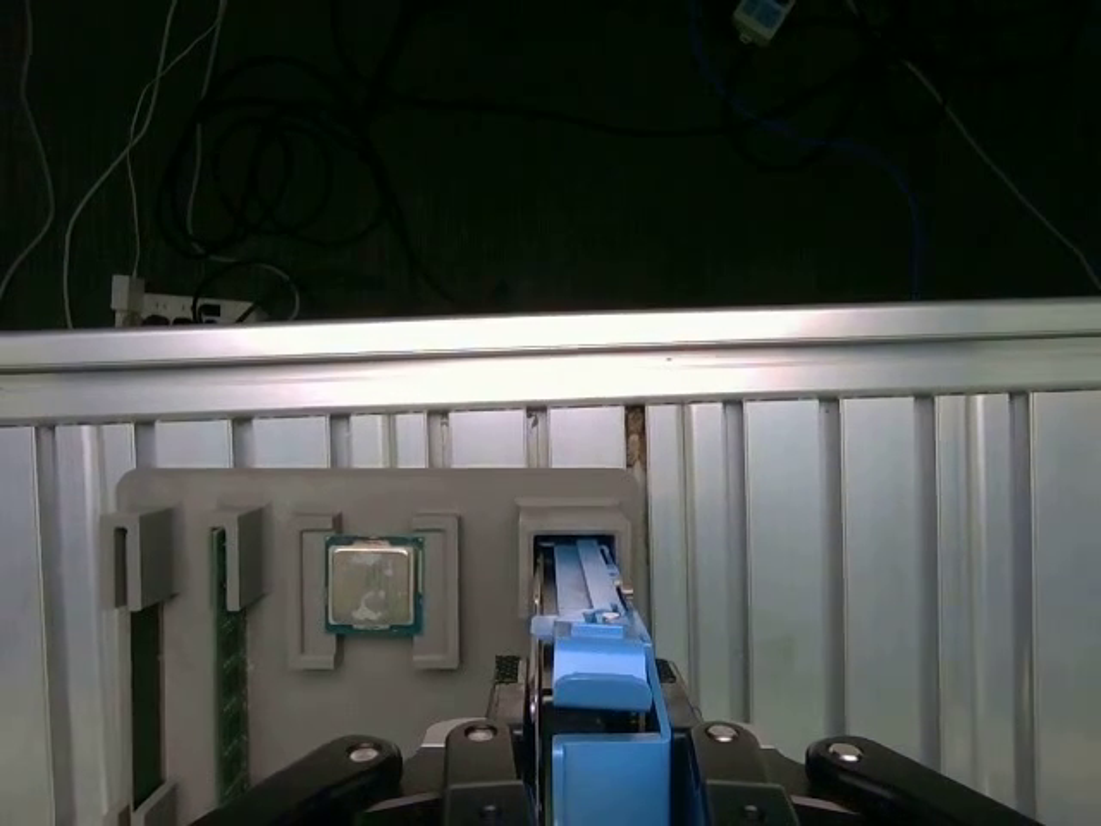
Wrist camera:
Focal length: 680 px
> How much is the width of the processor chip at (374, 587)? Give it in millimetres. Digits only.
37
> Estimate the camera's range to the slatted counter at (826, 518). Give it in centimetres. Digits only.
28.0
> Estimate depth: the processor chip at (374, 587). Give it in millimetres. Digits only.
256
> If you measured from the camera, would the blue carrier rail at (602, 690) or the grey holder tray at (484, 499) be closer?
blue carrier rail
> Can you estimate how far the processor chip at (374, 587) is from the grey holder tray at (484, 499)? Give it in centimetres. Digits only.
5.3
